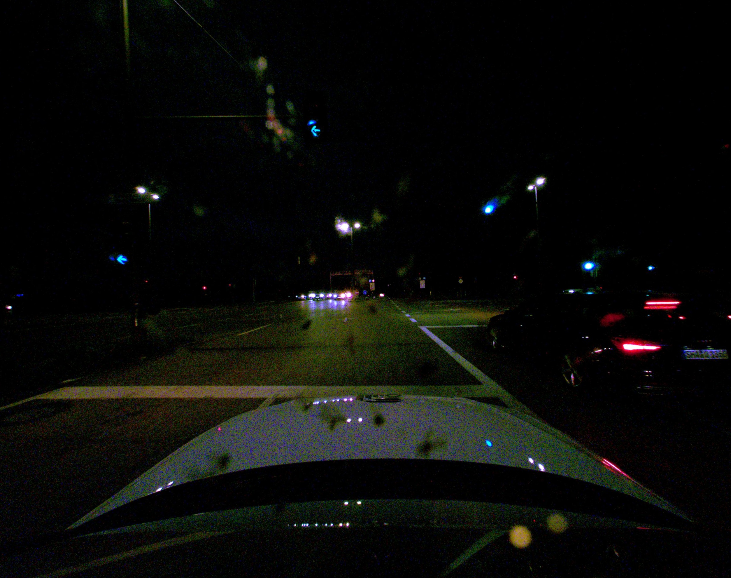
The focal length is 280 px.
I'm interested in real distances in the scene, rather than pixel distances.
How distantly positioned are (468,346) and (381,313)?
11517 millimetres

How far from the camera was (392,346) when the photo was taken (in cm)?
783

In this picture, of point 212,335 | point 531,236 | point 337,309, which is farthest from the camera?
point 531,236

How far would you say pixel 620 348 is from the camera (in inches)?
132

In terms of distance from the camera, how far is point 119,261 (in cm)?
739

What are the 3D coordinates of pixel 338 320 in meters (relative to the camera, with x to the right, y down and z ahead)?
(-1.43, 1.65, 14.97)

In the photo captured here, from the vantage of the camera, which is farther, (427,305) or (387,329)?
(427,305)

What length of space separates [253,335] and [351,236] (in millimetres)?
33310

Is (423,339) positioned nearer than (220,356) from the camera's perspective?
No

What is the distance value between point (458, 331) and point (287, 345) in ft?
19.4

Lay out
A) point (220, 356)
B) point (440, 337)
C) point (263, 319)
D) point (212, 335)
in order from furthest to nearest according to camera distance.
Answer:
point (263, 319) > point (212, 335) > point (440, 337) > point (220, 356)

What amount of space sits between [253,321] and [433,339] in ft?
35.4

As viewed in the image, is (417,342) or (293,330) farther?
(293,330)

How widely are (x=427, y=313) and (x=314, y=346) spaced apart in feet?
38.0

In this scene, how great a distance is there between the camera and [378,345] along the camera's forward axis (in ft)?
26.0

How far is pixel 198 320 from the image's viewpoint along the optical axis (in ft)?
57.1

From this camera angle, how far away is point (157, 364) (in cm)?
644

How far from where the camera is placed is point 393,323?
1313cm

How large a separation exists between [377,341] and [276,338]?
3.47 m

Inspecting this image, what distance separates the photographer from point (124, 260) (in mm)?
7441

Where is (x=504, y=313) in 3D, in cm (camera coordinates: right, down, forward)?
(301, 54, 602)

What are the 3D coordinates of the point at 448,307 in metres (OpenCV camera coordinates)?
(6.94, 1.52, 23.49)

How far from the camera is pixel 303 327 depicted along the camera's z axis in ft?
40.2
